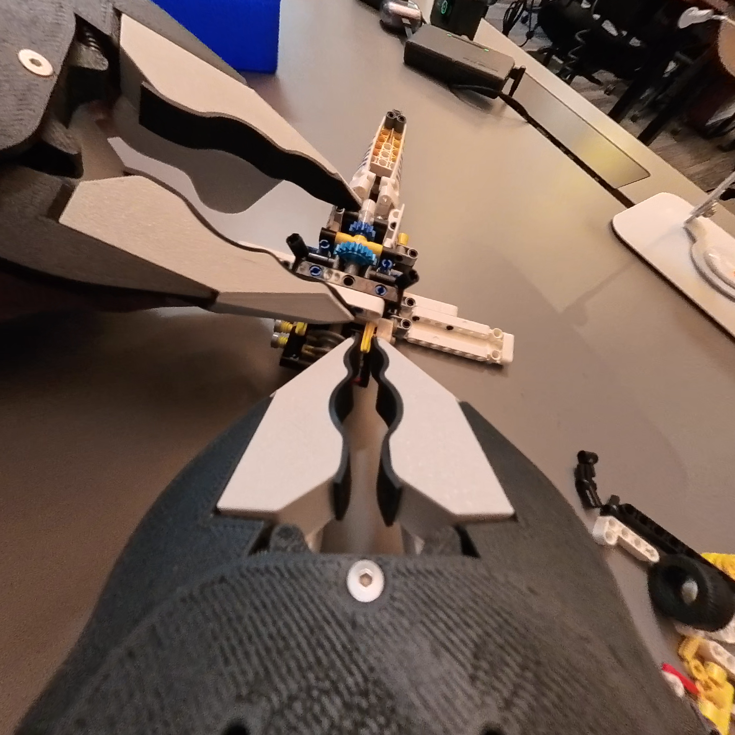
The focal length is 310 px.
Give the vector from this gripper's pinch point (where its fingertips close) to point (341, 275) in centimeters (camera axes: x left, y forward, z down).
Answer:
(1.3, -0.6, -2.9)

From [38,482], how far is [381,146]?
0.253 metres

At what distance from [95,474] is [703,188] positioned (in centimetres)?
350.1

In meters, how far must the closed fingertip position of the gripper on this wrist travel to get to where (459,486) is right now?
0.095

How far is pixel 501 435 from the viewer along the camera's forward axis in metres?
0.082

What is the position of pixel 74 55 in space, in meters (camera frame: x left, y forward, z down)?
(0.083, 0.087, -0.088)

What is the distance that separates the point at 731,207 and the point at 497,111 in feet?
9.285

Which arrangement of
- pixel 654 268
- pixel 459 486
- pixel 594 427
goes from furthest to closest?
pixel 654 268
pixel 594 427
pixel 459 486

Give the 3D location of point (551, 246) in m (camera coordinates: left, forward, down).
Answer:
(-0.171, 0.287, -0.113)

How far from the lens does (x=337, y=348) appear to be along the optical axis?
0.397 ft

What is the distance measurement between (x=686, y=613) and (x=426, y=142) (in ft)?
1.322

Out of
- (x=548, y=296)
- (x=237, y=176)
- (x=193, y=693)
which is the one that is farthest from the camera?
(x=548, y=296)

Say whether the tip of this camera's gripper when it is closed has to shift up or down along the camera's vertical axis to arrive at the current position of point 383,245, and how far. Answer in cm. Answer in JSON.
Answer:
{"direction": "up", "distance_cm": 4.8}

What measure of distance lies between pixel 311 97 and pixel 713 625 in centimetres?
47.7

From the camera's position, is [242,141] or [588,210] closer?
[242,141]

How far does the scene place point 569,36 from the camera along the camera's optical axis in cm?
132.5

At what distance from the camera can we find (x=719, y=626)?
14.0 cm

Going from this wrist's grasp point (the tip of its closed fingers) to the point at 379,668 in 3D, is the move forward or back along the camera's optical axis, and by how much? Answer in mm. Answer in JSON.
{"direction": "back", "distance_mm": 111}

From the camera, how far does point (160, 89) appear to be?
0.328 feet

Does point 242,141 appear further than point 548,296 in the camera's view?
No

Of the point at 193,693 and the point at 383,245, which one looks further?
the point at 383,245

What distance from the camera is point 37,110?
77 mm

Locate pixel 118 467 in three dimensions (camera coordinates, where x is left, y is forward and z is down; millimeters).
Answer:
(113, 140, 45)

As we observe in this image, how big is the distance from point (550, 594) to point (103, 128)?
193 mm

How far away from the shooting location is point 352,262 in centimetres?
15.3

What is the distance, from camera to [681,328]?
0.274 meters

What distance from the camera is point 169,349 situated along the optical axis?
16.9 centimetres
